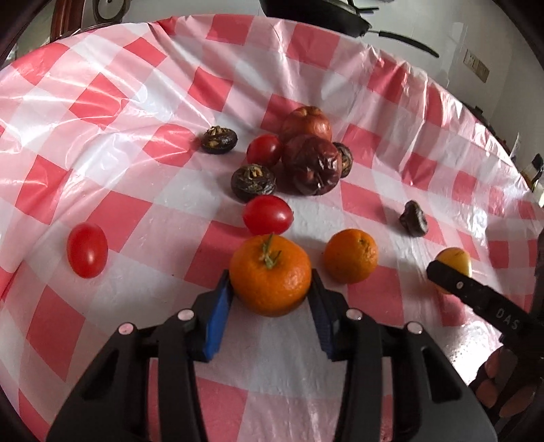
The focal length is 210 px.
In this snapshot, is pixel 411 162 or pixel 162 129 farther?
pixel 411 162

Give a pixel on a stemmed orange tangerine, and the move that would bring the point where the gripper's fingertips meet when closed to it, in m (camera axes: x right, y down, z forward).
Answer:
(270, 273), offset (0.000, -0.011, -0.032)

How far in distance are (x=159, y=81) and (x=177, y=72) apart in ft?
0.145

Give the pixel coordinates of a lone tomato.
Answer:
(87, 250)

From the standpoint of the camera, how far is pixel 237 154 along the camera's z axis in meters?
0.233

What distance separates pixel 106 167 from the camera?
0.153m

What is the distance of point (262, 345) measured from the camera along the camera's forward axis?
110 mm

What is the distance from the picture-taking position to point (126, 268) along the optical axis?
121mm

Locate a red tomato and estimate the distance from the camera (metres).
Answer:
(268, 215), 0.148 metres

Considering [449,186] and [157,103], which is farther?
[449,186]

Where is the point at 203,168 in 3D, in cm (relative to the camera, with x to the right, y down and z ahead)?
(-7.1, -5.8, 20.6)

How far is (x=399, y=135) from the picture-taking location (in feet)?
0.798

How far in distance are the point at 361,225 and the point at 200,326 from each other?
0.176 metres

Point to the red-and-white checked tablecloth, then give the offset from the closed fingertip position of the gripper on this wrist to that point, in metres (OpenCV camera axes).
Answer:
[119,211], offset (-0.134, -0.046, 0.019)

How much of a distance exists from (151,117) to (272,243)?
0.211 m

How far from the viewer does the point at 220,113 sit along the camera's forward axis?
0.247 metres

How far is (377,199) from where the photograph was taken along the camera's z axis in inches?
9.26

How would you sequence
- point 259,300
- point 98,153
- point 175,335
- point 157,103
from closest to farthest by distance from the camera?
point 175,335, point 259,300, point 98,153, point 157,103

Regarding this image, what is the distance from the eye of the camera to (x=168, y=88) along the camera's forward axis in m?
0.195

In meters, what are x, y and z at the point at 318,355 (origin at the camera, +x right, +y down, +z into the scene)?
(0.030, 0.083, 0.110)

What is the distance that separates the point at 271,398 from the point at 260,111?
30.4 centimetres
